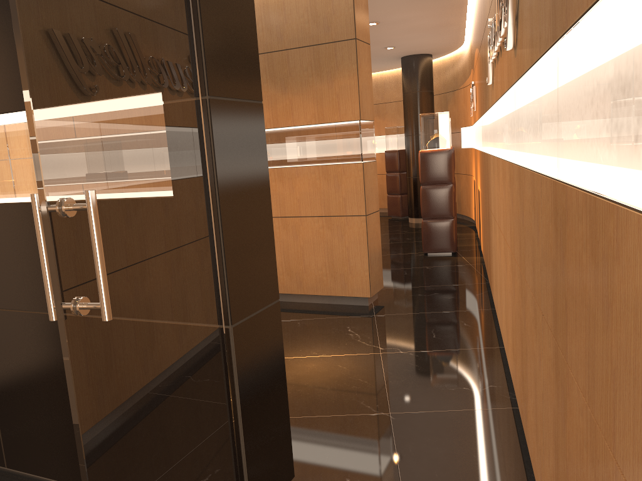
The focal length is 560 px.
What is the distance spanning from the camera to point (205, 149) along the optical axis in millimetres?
2067

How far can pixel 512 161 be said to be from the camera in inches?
120

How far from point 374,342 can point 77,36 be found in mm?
3636

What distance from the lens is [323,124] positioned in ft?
17.9

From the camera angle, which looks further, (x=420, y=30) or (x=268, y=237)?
(x=420, y=30)

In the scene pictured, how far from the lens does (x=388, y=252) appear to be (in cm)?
847

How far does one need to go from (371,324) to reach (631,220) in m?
4.18

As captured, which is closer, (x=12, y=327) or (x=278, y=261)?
(x=12, y=327)

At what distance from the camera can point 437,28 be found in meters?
8.49

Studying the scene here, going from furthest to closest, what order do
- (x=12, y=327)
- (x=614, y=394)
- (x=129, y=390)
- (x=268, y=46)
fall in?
(x=268, y=46) → (x=12, y=327) → (x=129, y=390) → (x=614, y=394)

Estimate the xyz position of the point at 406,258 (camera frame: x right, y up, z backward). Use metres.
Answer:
(1.21, -0.26, -7.86)

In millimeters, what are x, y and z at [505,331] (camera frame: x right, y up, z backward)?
(1289, -635, -3895)

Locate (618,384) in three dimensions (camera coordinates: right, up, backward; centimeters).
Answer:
(57, -28, -107)

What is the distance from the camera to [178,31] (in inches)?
74.5

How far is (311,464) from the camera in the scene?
286 centimetres

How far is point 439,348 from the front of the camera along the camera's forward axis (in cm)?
435

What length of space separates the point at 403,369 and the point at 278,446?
166 cm

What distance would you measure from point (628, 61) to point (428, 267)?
6.37 metres

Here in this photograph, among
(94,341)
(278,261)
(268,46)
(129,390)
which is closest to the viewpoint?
(94,341)

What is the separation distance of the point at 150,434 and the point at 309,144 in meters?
4.23

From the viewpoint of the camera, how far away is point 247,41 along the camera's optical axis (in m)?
2.28

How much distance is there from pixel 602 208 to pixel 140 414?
4.32 ft

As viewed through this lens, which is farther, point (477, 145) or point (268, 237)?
point (477, 145)
